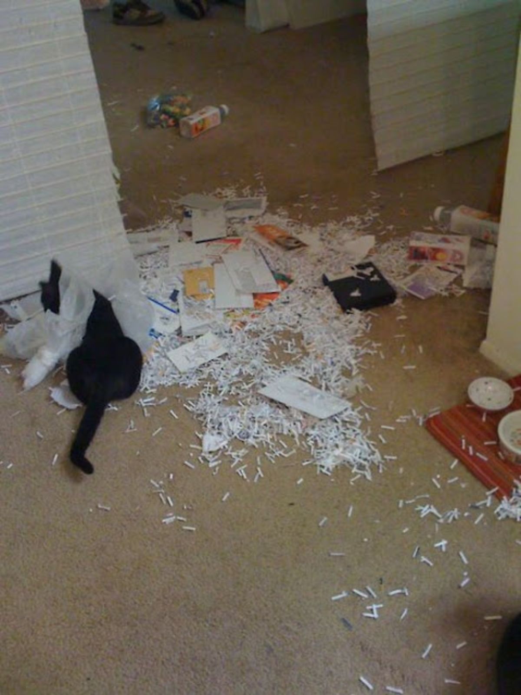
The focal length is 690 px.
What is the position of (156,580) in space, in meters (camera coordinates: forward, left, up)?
(1.29, 0.19, -0.44)

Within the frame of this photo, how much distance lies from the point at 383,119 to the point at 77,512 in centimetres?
164

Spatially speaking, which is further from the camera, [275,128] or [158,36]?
[158,36]

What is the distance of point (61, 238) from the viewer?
1.90 m

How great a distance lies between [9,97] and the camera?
164cm

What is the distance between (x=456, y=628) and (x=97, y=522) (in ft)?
2.35

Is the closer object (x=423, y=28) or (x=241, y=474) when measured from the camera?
(x=241, y=474)

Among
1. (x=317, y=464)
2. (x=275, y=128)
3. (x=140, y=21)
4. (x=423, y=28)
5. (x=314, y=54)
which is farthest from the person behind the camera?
(x=140, y=21)

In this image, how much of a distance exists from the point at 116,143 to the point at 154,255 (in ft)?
3.04

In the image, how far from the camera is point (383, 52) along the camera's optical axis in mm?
2180

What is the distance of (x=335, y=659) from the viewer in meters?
1.15

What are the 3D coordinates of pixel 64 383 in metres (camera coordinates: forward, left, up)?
(1.73, 0.49, -0.09)

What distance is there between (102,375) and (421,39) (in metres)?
1.51

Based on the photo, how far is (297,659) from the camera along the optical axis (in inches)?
45.6

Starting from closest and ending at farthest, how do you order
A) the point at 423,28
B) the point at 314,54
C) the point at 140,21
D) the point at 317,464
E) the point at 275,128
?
the point at 317,464 → the point at 423,28 → the point at 275,128 → the point at 314,54 → the point at 140,21

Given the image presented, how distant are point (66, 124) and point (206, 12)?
280cm

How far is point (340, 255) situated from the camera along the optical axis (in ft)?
6.72

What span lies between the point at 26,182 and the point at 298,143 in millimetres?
1237

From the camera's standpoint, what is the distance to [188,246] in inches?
85.3

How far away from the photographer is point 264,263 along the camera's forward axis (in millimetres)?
2035

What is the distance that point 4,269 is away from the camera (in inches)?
75.5

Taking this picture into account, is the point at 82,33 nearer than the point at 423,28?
Yes

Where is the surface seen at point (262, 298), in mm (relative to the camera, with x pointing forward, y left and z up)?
(1926, -7, 138)
